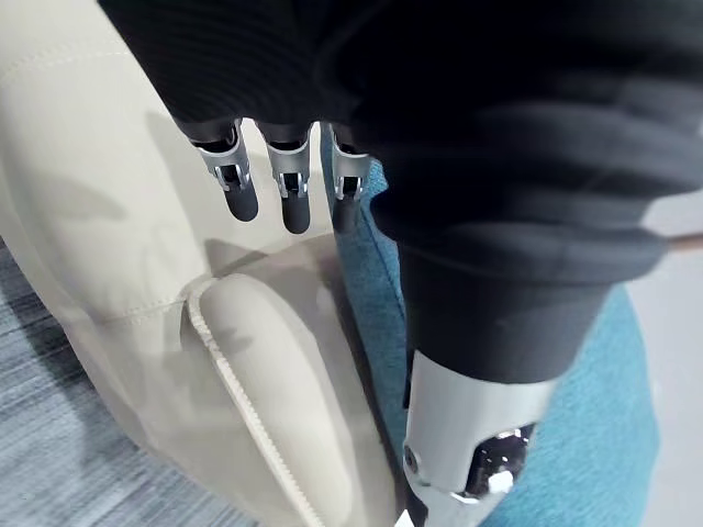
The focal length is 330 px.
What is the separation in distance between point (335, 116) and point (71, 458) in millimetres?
659

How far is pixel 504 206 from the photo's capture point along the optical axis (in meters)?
0.048

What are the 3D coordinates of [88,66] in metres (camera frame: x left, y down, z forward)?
(0.181, -0.138, 0.219)

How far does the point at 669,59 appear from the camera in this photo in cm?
3.8

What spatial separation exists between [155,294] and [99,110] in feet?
0.429

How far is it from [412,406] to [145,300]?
24.3 centimetres

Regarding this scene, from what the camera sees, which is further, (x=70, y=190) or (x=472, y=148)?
(x=70, y=190)

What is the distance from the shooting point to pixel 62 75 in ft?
0.694

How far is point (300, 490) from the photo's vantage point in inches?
8.38

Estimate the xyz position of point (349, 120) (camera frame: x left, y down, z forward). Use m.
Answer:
(0.002, -0.029, 0.063)

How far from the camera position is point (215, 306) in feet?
0.761

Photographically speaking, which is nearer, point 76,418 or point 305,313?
point 305,313

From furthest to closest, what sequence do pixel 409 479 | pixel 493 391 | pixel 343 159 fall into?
pixel 343 159 > pixel 409 479 > pixel 493 391

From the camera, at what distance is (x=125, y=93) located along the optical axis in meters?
0.234

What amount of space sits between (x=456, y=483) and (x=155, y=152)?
0.915ft

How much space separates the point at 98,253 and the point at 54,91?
0.106 metres

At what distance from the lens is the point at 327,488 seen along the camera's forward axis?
0.213 meters

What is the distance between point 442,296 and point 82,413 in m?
0.646

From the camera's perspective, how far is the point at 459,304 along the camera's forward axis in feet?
0.192

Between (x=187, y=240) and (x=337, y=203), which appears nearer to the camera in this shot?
(x=337, y=203)

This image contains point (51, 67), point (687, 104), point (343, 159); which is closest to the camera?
point (687, 104)

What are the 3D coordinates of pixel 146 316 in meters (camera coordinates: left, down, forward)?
(0.161, 0.032, 0.252)

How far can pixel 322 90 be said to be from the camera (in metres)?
0.065
